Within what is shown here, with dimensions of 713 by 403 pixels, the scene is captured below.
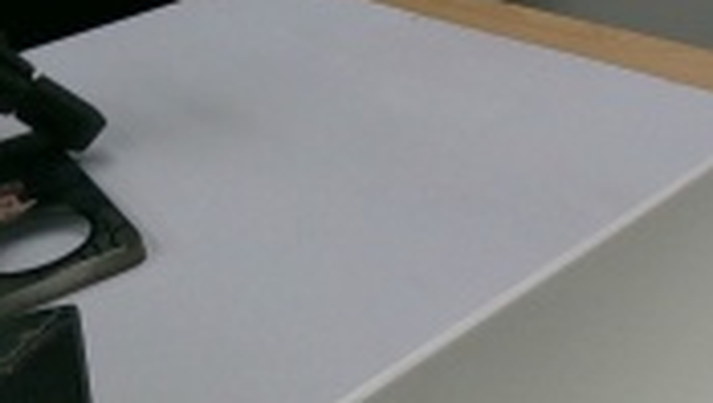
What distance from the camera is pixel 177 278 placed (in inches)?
14.74

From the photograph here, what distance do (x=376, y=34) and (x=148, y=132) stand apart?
0.583 ft

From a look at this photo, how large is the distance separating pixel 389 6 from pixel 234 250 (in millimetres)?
378

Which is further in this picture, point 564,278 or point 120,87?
point 120,87

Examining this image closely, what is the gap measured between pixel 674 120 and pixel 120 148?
0.972 feet

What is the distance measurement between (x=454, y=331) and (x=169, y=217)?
277 millimetres

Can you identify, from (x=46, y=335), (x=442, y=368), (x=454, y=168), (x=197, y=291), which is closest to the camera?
(x=46, y=335)

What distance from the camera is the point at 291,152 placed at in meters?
0.47

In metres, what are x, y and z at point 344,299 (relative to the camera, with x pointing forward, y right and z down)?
(0.343, -0.004, 0.038)

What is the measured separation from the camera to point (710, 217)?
0.22 m

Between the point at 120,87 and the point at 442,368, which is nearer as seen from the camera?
the point at 442,368

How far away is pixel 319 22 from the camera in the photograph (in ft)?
2.14

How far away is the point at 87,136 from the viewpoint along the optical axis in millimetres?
479

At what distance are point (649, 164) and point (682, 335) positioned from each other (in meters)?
0.19

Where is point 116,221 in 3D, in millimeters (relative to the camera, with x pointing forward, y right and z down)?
(406, -106, 10)

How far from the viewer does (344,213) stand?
403mm

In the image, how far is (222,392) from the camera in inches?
12.01

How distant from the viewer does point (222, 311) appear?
0.35 meters

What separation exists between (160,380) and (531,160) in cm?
20.4

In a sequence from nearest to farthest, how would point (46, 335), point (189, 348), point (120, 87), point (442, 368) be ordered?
point (46, 335) → point (442, 368) → point (189, 348) → point (120, 87)

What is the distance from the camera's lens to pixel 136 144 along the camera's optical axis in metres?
0.50

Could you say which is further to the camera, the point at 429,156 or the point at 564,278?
the point at 429,156

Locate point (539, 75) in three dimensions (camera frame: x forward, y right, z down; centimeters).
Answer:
(51.1, 10.7, -7.2)
